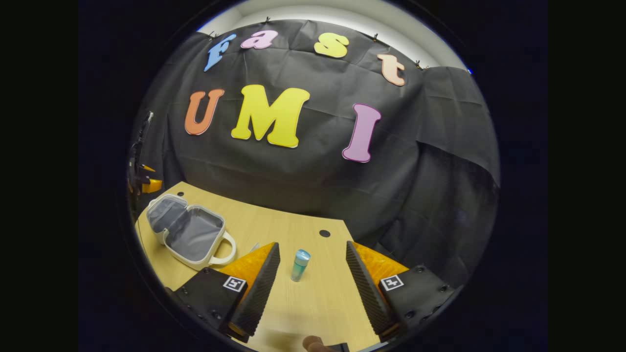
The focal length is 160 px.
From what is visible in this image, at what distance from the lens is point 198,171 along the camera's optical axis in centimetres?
71.9

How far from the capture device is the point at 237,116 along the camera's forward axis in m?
0.635

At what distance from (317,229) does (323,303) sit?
0.430m

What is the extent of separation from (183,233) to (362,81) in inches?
42.29

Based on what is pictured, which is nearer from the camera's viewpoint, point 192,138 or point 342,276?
point 342,276

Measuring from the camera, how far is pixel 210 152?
68.5cm

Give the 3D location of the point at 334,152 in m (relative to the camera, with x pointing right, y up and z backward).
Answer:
(0.115, 0.200, -0.715)

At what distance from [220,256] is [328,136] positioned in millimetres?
700

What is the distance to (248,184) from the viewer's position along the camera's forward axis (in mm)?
771

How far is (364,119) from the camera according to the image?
0.659 metres

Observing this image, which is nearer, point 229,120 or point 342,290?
point 342,290

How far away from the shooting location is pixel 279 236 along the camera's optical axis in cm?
64.6

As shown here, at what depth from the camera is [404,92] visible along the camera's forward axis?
606mm

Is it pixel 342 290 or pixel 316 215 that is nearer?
pixel 342 290

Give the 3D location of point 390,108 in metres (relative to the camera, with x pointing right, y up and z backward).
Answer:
(0.406, 0.472, -0.644)

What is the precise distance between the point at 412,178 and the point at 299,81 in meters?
0.854

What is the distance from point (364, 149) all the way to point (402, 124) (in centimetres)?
30.4

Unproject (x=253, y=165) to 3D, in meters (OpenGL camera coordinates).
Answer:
(-0.270, 0.136, -0.729)

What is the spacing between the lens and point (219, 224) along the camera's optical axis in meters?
0.525

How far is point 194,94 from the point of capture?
550 millimetres

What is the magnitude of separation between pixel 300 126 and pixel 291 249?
58.8cm
